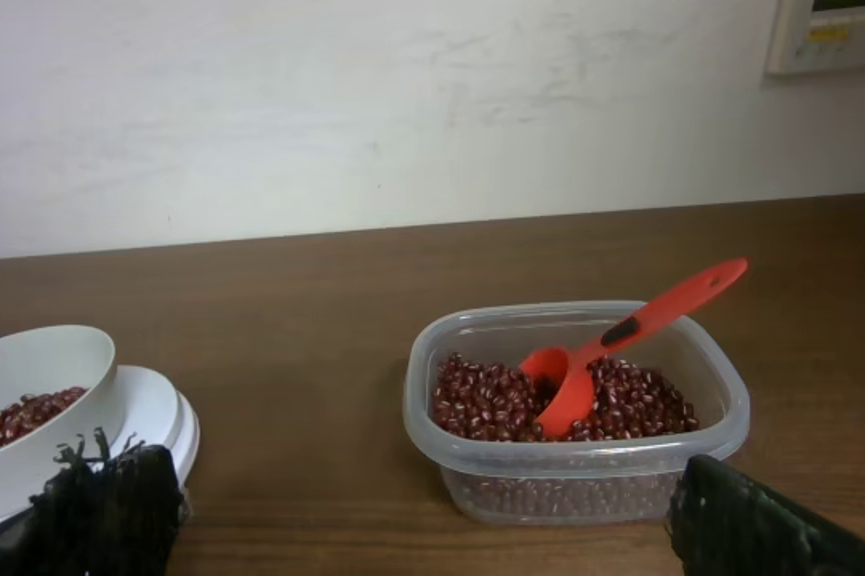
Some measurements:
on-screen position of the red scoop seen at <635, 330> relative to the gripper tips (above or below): above
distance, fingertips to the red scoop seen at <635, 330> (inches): 7
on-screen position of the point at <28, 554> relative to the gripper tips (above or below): below
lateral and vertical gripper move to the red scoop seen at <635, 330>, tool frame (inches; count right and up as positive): 4, -2
